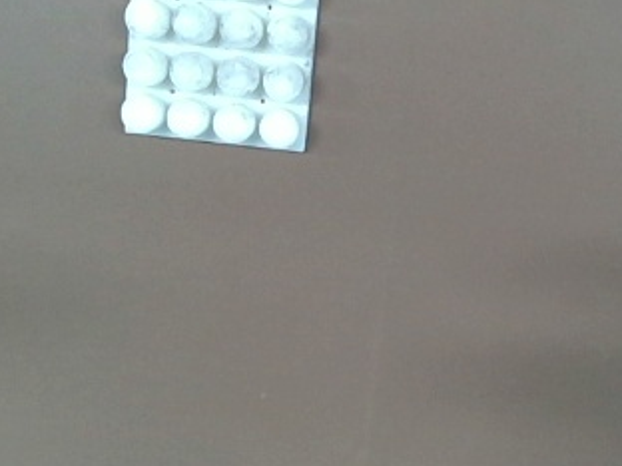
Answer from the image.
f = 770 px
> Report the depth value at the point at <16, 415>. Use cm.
62.5 cm.
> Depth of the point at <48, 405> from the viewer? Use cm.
61.9 cm.
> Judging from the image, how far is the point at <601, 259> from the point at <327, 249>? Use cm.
19.7 cm.
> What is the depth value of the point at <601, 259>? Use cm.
54.0 cm.
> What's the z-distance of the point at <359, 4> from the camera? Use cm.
52.3 cm.
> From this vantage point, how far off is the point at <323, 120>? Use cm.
54.4 cm.
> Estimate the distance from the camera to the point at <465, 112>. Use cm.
52.9 cm.
